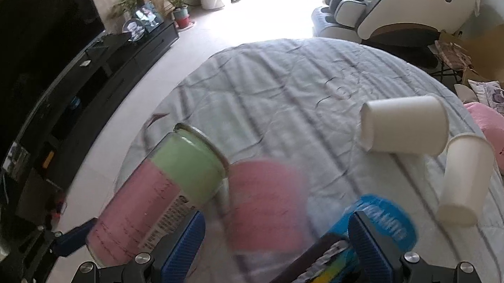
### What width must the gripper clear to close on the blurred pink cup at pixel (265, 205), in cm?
Probably around 5.7 cm.

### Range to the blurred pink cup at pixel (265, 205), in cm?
About 14.4 cm from the camera.

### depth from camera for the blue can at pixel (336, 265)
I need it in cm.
11.8 cm or so.

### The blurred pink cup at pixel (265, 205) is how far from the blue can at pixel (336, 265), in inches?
My estimate is 2.4 in.

